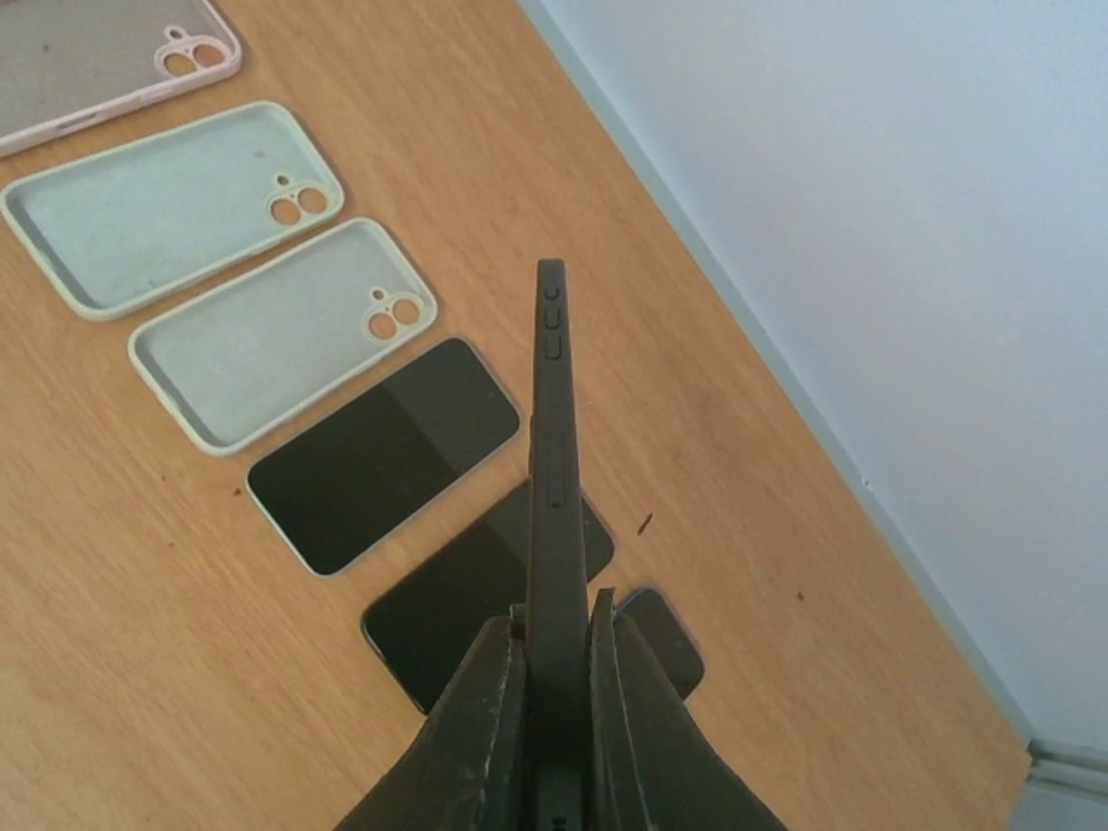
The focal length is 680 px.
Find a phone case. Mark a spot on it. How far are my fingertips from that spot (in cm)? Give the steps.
Where the fingertips would meet: pixel (553, 651), depth: about 9.5 cm
Phone case: pixel (128, 224), depth: about 33.8 cm
Forward = object depth - fingertip depth = 33.8 - 9.5 = 24.3 cm
Right of the fingertips: about -21.1 cm
Down from the fingertips: about -12.7 cm
Total distance = sqrt(forward^2 + right^2 + down^2) = sqrt(24.3^2 + (-21.1)^2 + (-12.7)^2) = 34.6 cm
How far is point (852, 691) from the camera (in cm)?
48.9
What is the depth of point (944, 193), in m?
0.397
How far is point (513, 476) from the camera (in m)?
0.407
